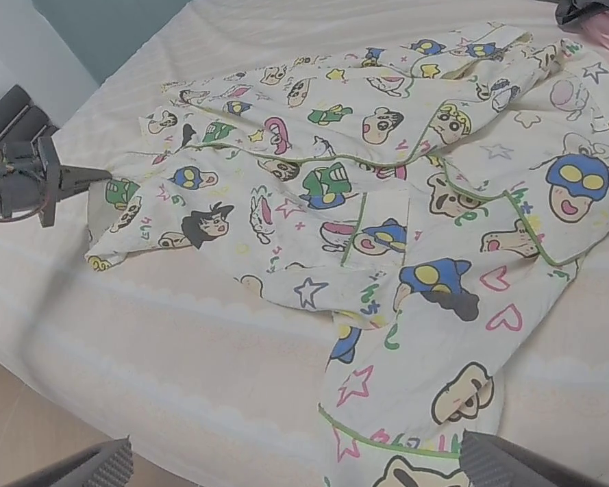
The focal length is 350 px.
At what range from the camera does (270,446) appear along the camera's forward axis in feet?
0.69

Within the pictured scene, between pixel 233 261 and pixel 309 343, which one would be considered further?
pixel 233 261

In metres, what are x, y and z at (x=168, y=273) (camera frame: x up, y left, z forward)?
(-0.028, 0.131, 0.326)

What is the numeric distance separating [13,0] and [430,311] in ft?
9.19

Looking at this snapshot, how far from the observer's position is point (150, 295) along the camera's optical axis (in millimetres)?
319

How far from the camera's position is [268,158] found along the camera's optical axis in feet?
1.20

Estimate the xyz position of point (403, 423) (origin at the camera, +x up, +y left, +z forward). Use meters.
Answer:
(-0.088, -0.049, 0.159)

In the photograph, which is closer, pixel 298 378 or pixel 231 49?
pixel 298 378

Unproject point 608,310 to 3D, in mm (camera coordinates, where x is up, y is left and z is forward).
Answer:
(-39, -193, 181)

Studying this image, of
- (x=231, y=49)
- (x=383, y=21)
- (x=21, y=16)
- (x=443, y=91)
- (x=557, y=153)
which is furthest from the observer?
(x=21, y=16)

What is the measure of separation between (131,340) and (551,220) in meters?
0.35

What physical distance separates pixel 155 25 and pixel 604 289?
91.12 inches

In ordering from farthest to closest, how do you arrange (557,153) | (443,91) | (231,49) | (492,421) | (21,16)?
(21,16)
(231,49)
(443,91)
(557,153)
(492,421)

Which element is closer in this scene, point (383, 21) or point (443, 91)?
point (443, 91)

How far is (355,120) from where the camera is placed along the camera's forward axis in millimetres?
351

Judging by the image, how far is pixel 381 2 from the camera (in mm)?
576

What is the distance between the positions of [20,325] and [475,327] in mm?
518

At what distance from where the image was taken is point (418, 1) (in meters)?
0.53

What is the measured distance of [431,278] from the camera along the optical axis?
0.692ft

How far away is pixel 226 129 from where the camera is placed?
43.3cm

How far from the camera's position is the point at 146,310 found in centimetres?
30.9

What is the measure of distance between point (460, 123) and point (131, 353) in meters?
0.36

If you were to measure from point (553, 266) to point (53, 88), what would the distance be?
2715 millimetres
